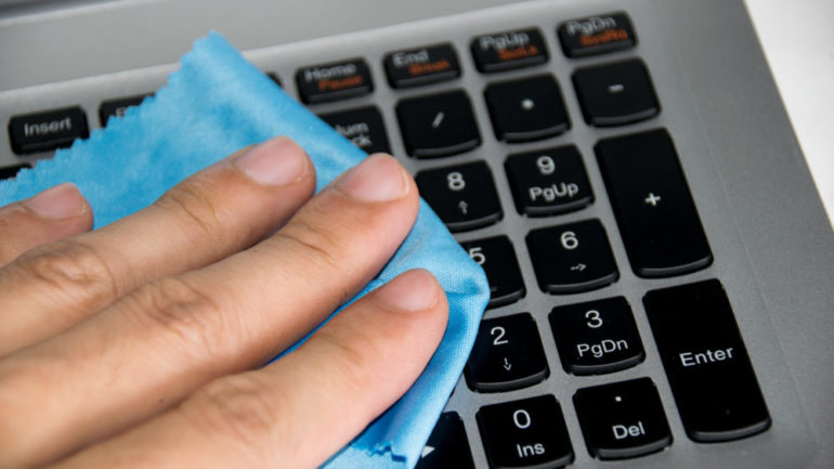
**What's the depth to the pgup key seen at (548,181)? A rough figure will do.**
It's roughly 25 centimetres from the lens.

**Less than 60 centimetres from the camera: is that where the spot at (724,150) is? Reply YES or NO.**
YES

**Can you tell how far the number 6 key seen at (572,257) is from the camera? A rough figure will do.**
Looks like 24 centimetres.

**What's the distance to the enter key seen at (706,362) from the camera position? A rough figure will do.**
24 centimetres, roughly.

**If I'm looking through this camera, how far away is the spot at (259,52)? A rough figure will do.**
26 centimetres or so.

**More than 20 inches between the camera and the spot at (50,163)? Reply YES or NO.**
NO

